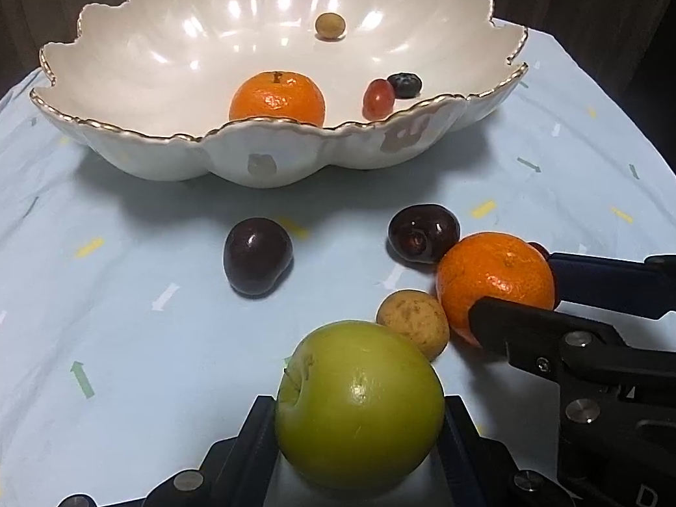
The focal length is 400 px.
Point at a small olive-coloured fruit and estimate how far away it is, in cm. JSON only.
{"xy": [414, 315], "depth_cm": 13.6}
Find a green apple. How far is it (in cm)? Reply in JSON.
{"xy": [360, 406], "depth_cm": 9.3}
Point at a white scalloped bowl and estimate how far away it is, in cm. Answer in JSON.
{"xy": [147, 80], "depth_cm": 21.5}
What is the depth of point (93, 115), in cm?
16.2
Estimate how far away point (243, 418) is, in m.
0.132
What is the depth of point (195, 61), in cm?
23.7
